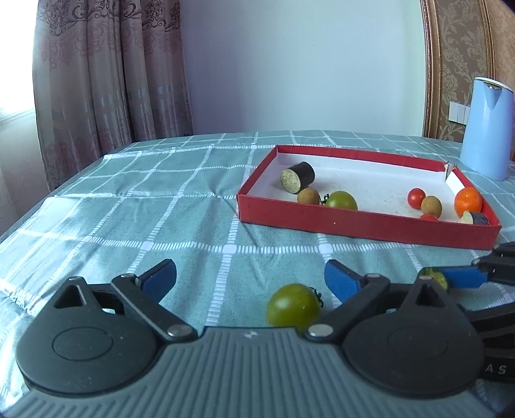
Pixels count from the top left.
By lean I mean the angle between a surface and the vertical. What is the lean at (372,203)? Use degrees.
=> 90 deg
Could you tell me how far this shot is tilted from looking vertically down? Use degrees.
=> 59 deg
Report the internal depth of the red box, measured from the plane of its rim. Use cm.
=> 3.2cm
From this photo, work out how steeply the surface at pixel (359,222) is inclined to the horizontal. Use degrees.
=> 83 deg
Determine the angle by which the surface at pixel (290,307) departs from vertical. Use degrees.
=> 54 deg
